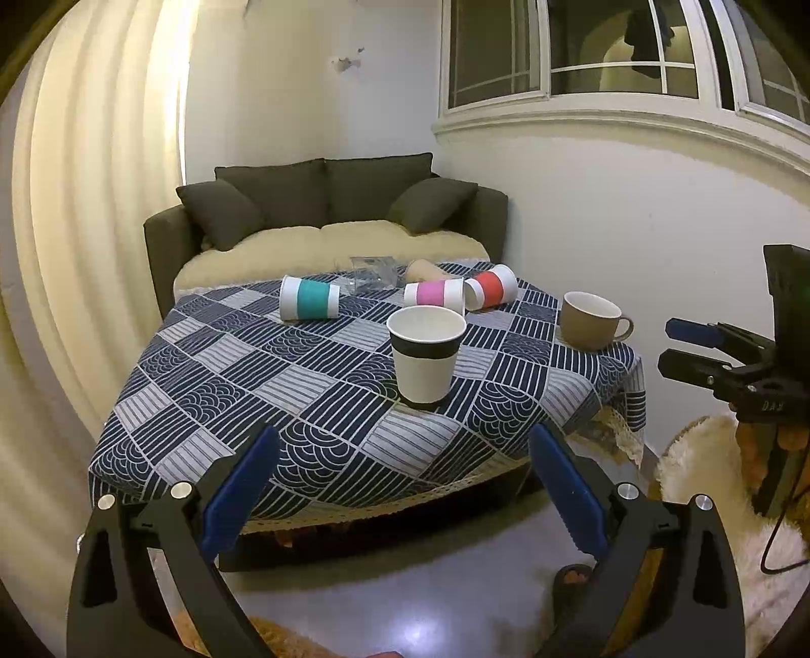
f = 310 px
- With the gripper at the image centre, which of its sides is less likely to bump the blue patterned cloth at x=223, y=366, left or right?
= right
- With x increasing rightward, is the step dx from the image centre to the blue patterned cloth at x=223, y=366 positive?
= no
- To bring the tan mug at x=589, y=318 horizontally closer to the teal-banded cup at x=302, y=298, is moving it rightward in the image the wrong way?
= yes
